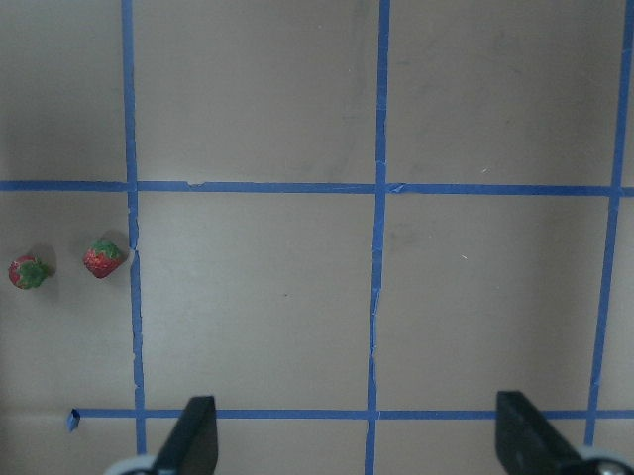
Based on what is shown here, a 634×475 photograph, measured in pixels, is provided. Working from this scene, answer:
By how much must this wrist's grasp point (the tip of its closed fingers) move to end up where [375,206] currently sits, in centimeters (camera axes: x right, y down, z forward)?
(4.5, -9.0, 29.7)

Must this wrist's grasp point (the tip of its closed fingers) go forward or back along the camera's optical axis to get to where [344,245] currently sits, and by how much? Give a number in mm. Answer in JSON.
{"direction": "forward", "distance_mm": 303}

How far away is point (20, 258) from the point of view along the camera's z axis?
0.44m

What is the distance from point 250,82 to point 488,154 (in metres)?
0.24

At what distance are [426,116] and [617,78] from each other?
0.617 feet

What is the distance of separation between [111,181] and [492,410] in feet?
1.51

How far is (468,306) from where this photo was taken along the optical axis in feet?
1.56

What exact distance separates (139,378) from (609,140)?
1.751ft

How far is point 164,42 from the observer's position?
431 mm

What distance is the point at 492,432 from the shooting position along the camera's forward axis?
497 mm

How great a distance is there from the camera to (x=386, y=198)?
45.6cm

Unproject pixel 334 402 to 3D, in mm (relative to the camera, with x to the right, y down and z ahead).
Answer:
(17, 174, 489)

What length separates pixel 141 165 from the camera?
44.8 centimetres

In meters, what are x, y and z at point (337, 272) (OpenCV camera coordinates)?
(0.019, 0.035, 0.467)

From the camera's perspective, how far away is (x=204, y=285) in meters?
0.47

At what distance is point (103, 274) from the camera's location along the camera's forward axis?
0.44 meters

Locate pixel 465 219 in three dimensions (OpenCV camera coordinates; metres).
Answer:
(0.146, -0.019, 0.461)

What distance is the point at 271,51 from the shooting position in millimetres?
434

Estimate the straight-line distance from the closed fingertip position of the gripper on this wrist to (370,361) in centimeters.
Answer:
33.3

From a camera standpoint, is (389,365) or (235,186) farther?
(389,365)

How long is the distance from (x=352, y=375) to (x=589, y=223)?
0.944 feet

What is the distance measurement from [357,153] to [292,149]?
0.206 feet

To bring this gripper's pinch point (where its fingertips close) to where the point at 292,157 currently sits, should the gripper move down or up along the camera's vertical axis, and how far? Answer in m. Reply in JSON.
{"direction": "up", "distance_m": 0.136}

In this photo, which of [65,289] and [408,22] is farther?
[65,289]
